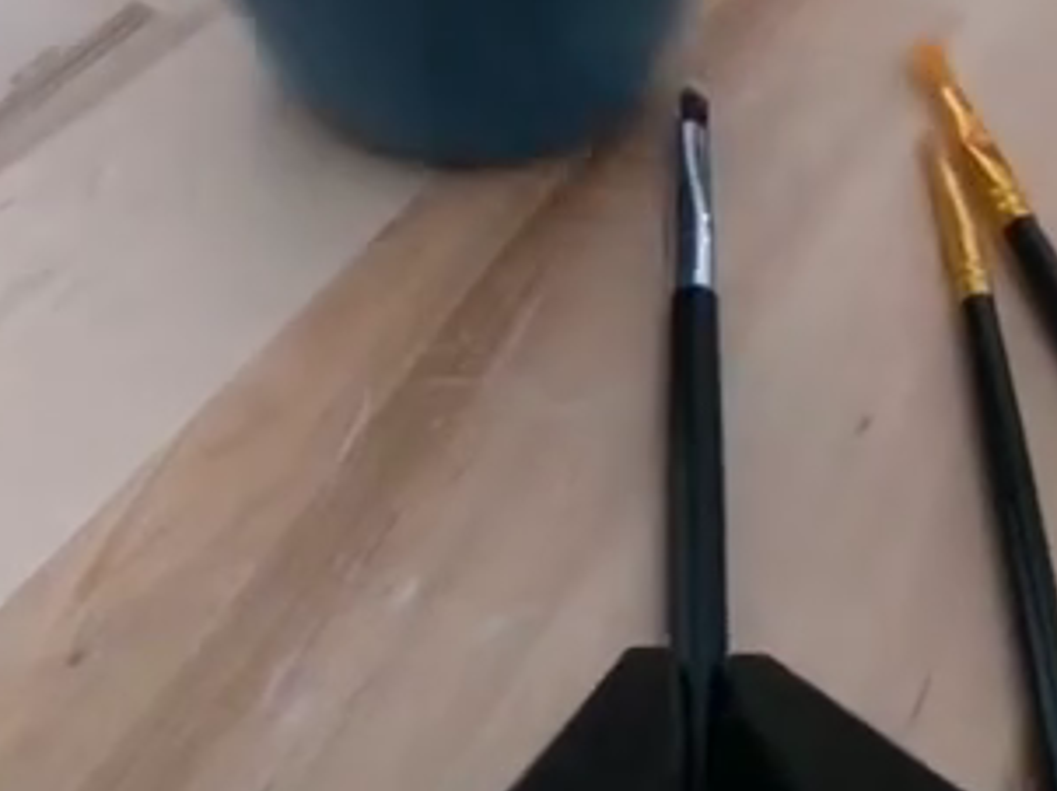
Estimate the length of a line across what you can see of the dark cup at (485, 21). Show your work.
Real span ≈ 4.9 cm
Edges: (253, 21), (673, 21)
Span in the image = 673 - 253 = 420 px
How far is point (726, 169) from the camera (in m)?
0.149
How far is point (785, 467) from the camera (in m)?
0.128
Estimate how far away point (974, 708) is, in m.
0.116
